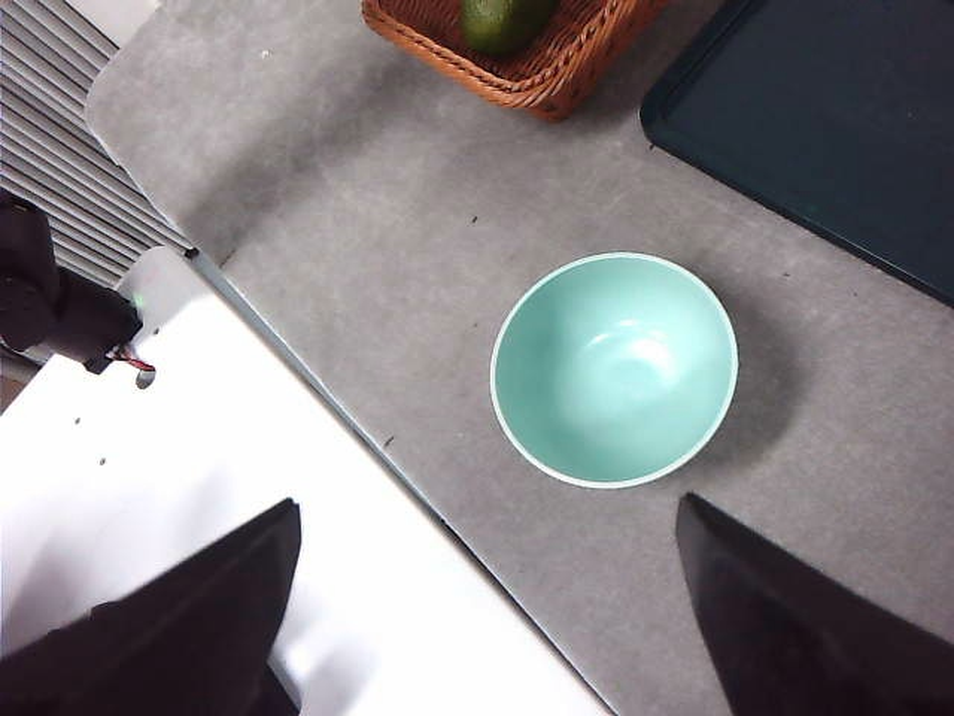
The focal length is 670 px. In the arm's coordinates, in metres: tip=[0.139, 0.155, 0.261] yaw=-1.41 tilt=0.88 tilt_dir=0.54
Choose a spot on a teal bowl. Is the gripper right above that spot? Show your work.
Teal bowl: pixel (614, 366)
Where the gripper would land: (690, 608)
Gap right in the picture ≈ -0.025 m
Gap up in the picture ≈ 0.126 m
Picture right, in the arm's axes = (cos(yaw), sin(yaw)) = (cos(-1.41), sin(-1.41)) = (0.160, -0.987)
Picture up, in the arm's axes = (-sin(yaw), cos(yaw)) = (0.987, 0.160)
Move = gap right · picture right + gap up · picture up = -0.025 · (0.160, -0.987) + 0.126 · (0.987, 0.160) = (0.120, 0.045) m
Target = tip + move = (0.139, 0.155) + (0.120, 0.045) = (0.259, 0.200) m
Length of the move = √(0.120² + 0.045²) = 0.128 m
Lined up (within 0.02 m)? 0.128 ≥ 0.02, so no
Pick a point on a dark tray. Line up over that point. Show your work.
Dark tray: pixel (813, 105)
Where the gripper would land: (690, 608)
Gap right in the picture ≈ 0.099 m
Gap up in the picture ≈ 0.267 m
Picture right, in the arm's axes = (cos(yaw), sin(yaw)) = (cos(-1.41), sin(-1.41)) = (0.160, -0.987)
Picture up, in the arm's axes = (-sin(yaw), cos(yaw)) = (0.987, 0.160)
Move = gap right · picture right + gap up · picture up = 0.099 · (0.160, -0.987) + 0.267 · (0.987, 0.160) = (0.279, -0.055) m
Target = tip + move = (0.139, 0.155) + (0.279, -0.055) = (0.418, 0.100) m
Length of the move = √(0.279² + (-0.055)²) = 0.284 m
Already lined up (within 0.02 m)? 0.284 ≥ 0.02, so no
